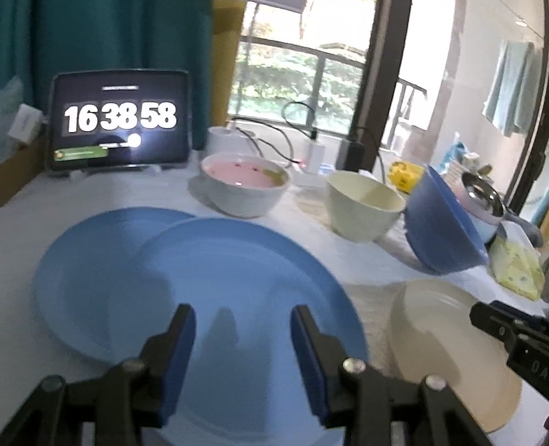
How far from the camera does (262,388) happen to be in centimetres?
16.4

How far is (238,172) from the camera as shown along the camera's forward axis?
0.418 m

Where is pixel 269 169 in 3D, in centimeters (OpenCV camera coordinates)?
(-0.6, -8.1, 42.0)

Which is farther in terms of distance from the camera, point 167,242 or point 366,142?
point 366,142

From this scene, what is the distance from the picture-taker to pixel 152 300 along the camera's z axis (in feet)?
0.536

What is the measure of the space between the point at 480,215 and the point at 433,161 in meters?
2.209

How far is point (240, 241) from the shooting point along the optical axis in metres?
0.238

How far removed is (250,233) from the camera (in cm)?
24.3

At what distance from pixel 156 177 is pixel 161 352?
1.277 feet

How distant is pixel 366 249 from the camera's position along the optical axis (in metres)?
0.378

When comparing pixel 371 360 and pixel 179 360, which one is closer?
pixel 179 360

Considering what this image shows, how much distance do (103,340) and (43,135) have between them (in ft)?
1.261

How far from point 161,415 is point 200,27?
20.13 inches

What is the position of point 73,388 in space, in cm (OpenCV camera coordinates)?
(-6.0, 5.0, 5.8)

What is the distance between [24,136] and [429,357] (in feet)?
1.867

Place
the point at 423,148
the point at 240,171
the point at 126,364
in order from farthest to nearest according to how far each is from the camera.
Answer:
the point at 423,148, the point at 240,171, the point at 126,364

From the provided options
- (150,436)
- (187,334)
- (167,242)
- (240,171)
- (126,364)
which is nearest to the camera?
(126,364)

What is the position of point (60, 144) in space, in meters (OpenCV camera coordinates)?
(-0.336, -0.136, 0.344)

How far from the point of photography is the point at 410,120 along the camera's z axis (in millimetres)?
2233

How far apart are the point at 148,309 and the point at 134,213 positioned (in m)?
0.164

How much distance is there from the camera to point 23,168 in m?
0.297

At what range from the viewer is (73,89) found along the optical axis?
0.343 meters

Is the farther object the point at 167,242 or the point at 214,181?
the point at 214,181
